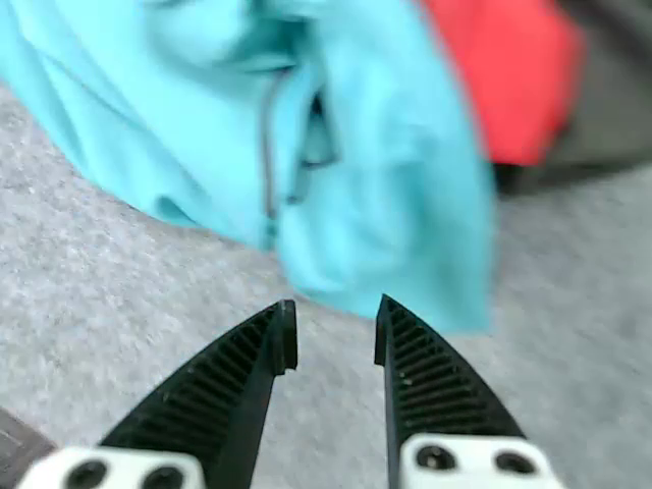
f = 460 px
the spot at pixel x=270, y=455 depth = 239 mm
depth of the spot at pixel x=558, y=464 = 239 mm
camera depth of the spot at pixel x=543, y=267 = 202 mm
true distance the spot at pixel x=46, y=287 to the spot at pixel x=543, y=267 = 220 mm
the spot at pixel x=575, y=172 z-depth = 187 mm
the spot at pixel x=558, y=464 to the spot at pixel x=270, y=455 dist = 148 mm
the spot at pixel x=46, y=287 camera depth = 209 mm
